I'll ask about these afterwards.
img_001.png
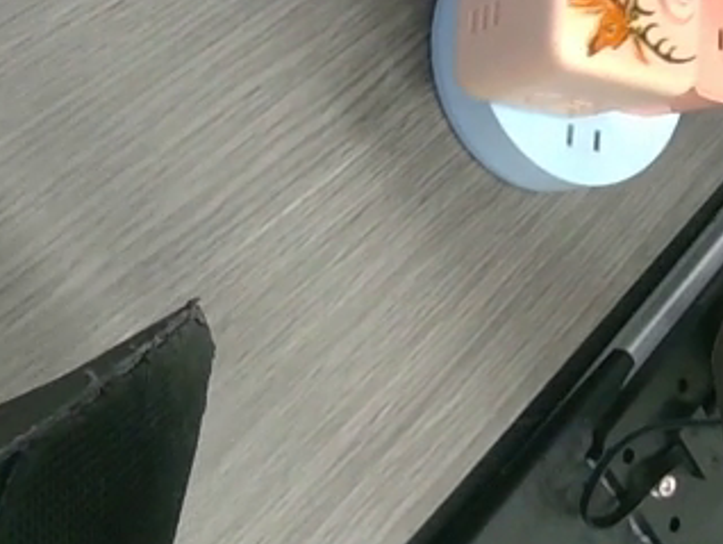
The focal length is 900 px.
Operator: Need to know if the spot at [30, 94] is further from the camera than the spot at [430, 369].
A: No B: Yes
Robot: A: No
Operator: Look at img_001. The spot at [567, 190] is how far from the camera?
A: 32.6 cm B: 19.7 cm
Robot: A: 32.6 cm
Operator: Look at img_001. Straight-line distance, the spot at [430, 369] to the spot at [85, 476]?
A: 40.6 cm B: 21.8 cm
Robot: B: 21.8 cm
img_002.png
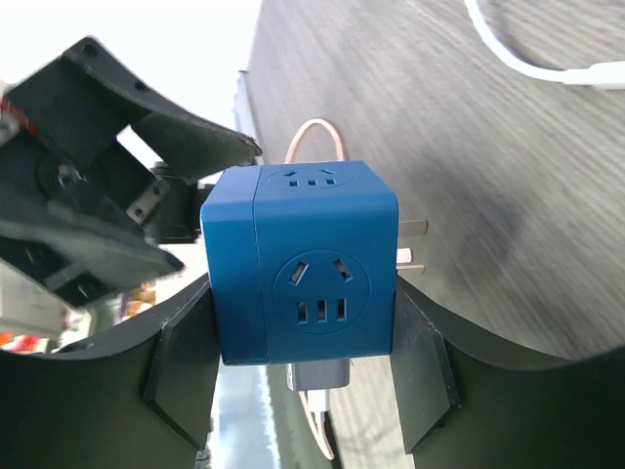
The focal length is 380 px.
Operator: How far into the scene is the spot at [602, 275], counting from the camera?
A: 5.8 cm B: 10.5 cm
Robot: B: 10.5 cm
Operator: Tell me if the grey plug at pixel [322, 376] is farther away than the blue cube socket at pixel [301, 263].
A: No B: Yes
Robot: B: Yes
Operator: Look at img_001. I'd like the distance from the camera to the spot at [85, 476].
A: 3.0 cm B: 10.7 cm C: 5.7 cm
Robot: B: 10.7 cm
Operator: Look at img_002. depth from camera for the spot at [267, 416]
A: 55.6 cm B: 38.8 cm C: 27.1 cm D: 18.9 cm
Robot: B: 38.8 cm
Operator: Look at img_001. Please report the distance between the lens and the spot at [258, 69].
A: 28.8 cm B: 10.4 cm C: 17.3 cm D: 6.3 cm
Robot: A: 28.8 cm
